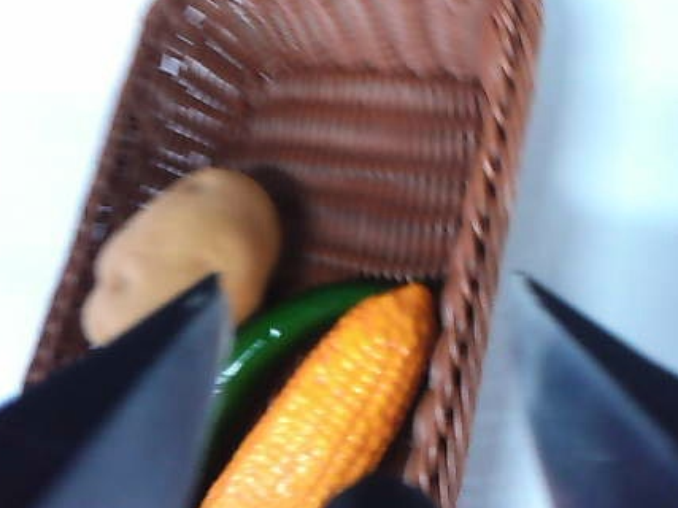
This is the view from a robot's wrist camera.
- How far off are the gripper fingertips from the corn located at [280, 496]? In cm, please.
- About 4.8 centimeters.
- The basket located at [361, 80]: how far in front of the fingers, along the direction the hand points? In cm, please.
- The basket located at [361, 80]: 23.7 centimeters.
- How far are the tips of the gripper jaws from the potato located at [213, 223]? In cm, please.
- The fingertips are 18.0 centimeters from the potato located at [213, 223].
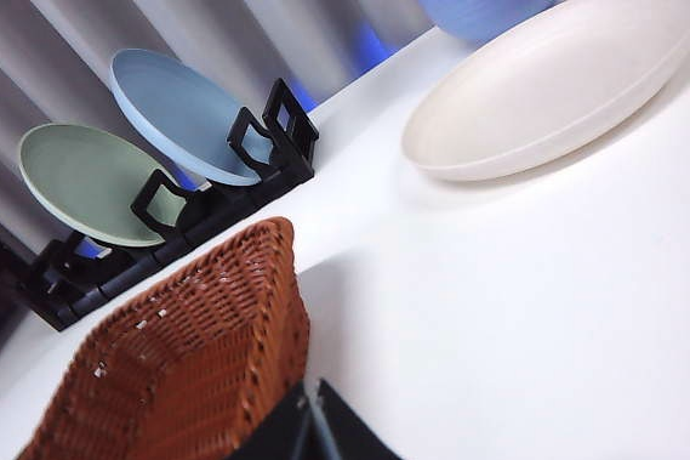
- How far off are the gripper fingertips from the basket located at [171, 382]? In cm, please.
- About 31.0 centimeters.
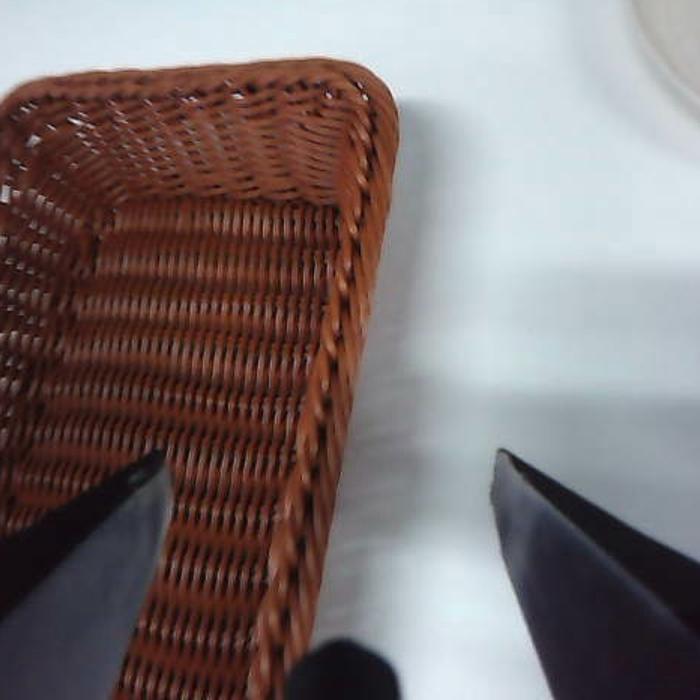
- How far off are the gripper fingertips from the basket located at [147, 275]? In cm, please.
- About 22.1 centimeters.
